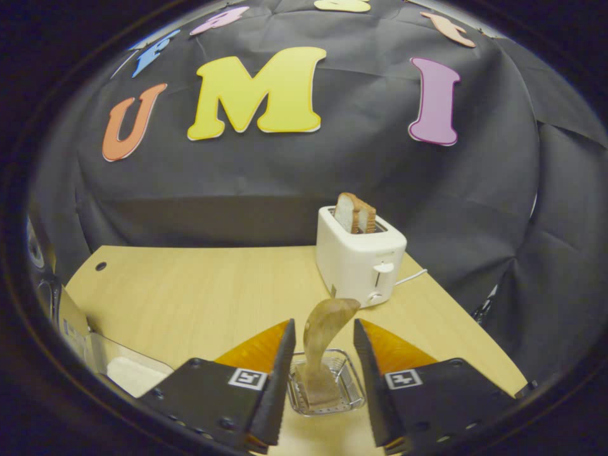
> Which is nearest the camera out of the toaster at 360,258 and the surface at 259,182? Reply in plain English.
Comparing the toaster at 360,258 and the surface at 259,182, the smaller distance from the camera belongs to the toaster at 360,258.
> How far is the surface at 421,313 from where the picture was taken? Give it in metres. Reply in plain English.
Measured from the camera, the surface at 421,313 is 0.348 m away.
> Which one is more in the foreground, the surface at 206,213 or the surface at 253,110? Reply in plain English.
Of the two, the surface at 206,213 and the surface at 253,110, the one nearest the camera is the surface at 253,110.
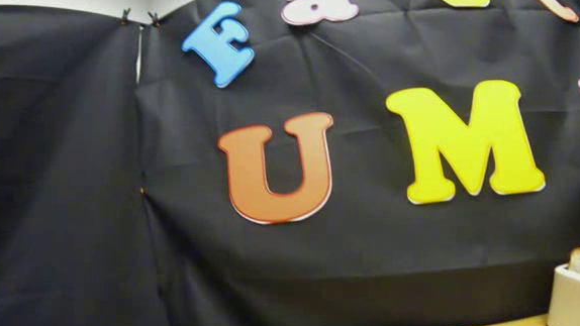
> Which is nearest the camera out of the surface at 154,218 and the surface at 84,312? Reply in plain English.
Comparing the surface at 154,218 and the surface at 84,312, the smaller distance from the camera belongs to the surface at 84,312.
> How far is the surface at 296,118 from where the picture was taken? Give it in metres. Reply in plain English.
Measured from the camera, the surface at 296,118 is 0.746 m away.
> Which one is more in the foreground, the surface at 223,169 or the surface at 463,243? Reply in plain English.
Of the two, the surface at 223,169 and the surface at 463,243, the one nearest the camera is the surface at 463,243.
